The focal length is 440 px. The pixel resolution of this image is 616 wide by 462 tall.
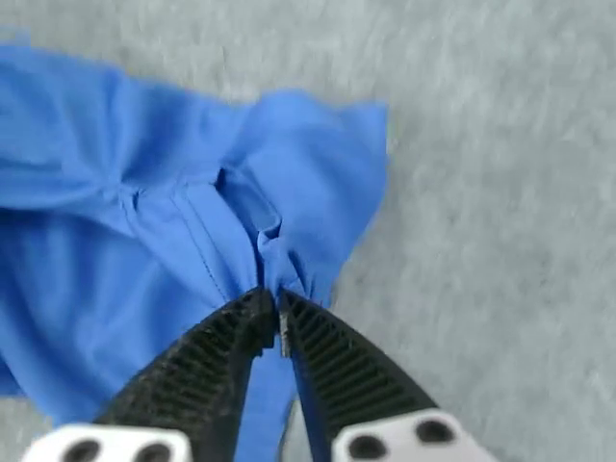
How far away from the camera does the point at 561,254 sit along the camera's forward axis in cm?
28.8

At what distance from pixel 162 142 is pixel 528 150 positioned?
0.729 feet

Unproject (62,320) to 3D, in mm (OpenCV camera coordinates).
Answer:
(-117, 46, 214)

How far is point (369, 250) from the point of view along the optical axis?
276mm

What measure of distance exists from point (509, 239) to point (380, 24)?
0.157 metres

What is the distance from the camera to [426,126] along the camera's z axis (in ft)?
0.890

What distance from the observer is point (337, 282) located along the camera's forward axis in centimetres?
27.6

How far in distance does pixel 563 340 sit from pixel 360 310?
0.142 m

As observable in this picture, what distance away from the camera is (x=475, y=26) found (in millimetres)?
268

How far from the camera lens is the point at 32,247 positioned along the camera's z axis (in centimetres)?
21.3

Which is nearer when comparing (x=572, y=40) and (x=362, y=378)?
(x=362, y=378)

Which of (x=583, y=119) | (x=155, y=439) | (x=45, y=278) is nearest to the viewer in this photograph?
(x=155, y=439)

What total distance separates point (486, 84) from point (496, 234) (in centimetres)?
9.5

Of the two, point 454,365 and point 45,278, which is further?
point 454,365

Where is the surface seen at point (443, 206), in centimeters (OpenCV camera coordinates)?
(8.9, -1.1, 27.7)

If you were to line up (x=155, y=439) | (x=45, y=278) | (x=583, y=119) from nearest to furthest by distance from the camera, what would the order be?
(x=155, y=439), (x=45, y=278), (x=583, y=119)

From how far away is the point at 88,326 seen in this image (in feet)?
0.706

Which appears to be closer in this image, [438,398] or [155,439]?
[155,439]

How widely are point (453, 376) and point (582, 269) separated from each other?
0.111 meters

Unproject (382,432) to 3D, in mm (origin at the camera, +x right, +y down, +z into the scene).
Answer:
(14, 36, 75)

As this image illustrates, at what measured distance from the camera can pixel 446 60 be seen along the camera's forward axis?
268 mm

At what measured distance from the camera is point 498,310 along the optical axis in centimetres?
28.8

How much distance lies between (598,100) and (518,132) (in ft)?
0.184
